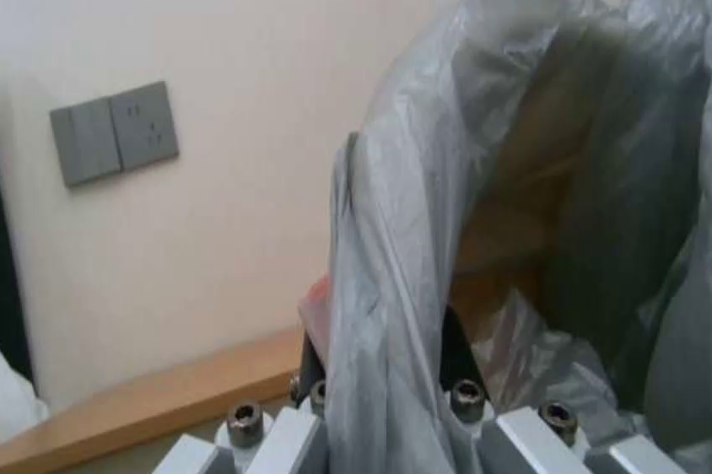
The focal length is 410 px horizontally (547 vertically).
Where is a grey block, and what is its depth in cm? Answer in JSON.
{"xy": [140, 111], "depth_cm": 61.9}
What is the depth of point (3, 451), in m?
0.348
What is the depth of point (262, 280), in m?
0.644
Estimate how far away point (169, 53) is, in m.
0.624
